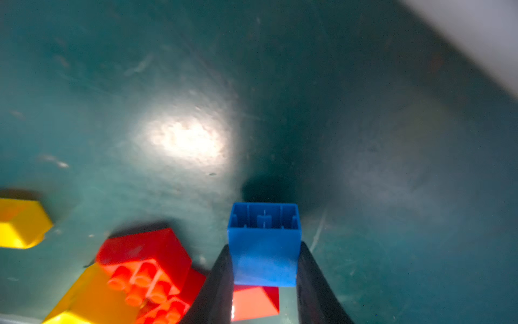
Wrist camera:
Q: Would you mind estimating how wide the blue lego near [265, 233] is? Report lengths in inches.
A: 1.3 inches
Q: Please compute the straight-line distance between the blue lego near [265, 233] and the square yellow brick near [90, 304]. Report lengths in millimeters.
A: 109 millimeters
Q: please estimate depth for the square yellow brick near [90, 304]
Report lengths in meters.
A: 0.101 meters
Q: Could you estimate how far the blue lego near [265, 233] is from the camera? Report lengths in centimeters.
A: 7.9 centimeters
